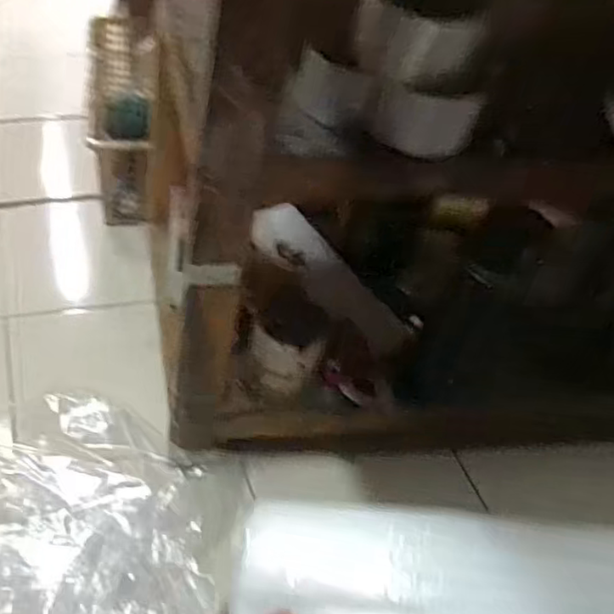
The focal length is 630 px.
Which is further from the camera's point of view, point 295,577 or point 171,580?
point 171,580

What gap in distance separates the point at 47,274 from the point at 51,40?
0.989 m

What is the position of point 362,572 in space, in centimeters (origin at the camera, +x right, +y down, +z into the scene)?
(3.5, 17.4, 40.3)

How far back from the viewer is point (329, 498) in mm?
782

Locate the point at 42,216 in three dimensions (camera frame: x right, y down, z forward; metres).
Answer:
(-0.473, -0.161, 1.086)

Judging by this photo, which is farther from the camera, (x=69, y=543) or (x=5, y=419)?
(x=5, y=419)

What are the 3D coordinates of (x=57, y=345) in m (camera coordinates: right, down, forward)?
(-0.381, 0.056, 0.903)

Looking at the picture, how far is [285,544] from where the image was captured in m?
0.417

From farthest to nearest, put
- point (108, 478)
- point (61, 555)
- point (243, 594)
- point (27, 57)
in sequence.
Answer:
1. point (27, 57)
2. point (108, 478)
3. point (61, 555)
4. point (243, 594)

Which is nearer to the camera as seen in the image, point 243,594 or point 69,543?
point 243,594

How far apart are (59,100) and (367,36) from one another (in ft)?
4.301

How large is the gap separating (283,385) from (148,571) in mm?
263

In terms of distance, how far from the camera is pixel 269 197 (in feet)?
3.226

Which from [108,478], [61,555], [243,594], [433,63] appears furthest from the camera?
[108,478]

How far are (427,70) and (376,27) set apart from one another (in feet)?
0.157

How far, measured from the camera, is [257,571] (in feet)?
1.338

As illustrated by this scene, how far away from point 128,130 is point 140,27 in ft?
0.897

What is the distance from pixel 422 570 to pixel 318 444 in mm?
446

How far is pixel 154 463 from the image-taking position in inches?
29.78

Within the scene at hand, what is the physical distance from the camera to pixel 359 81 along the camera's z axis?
545mm

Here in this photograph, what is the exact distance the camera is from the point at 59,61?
168.5 centimetres

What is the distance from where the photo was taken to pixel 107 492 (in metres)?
0.698

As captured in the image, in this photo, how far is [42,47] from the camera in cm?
168.4
